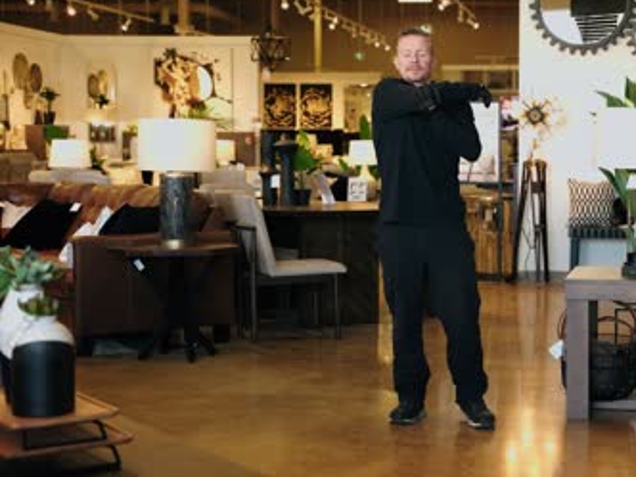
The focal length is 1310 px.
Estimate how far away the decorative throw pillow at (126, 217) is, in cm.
757.8
